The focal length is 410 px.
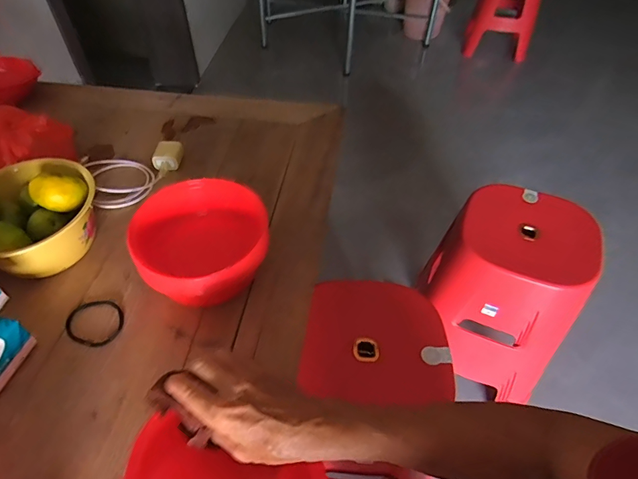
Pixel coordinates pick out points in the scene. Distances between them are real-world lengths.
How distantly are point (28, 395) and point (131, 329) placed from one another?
0.414 feet

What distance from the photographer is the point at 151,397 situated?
36.4 cm

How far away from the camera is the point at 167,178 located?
0.678m

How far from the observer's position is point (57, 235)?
50.3 centimetres

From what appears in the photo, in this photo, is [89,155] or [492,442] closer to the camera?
[492,442]

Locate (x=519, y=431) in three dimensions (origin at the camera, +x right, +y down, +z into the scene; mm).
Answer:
(148, 144, 325)

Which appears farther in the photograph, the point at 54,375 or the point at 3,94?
the point at 3,94

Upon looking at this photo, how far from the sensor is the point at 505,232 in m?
0.970

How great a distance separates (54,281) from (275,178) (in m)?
0.358

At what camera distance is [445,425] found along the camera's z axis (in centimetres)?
33.3

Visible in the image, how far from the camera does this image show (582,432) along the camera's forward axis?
0.322 meters

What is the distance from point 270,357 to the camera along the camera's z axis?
0.492 meters

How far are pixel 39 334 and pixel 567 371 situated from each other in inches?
61.79

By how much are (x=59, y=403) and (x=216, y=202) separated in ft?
0.957

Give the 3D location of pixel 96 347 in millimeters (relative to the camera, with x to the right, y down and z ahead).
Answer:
(-270, 131, 475)

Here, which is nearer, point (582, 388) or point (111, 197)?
point (111, 197)

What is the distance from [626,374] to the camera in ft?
4.849

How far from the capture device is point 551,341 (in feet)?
3.209

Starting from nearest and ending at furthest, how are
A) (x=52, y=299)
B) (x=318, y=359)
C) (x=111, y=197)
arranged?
(x=52, y=299), (x=111, y=197), (x=318, y=359)

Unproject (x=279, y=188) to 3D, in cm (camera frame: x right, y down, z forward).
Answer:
(-6.6, -8.3, 66.4)

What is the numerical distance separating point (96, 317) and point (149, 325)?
0.070 metres

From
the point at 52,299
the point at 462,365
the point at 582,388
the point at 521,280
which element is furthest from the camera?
the point at 582,388

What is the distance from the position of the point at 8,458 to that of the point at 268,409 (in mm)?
289
